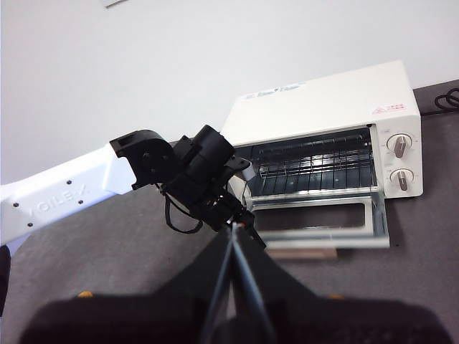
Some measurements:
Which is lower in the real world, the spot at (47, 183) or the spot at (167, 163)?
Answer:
the spot at (167, 163)
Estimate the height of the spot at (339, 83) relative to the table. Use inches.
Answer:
7.9 in
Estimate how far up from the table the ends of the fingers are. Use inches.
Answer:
16.4 in
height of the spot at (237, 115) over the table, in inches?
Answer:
7.9 in
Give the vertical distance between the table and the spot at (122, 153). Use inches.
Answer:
13.8 in
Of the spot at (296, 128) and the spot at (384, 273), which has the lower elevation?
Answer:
the spot at (384, 273)
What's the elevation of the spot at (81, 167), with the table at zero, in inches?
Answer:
14.0 in
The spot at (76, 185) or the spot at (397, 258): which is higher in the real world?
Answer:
the spot at (76, 185)
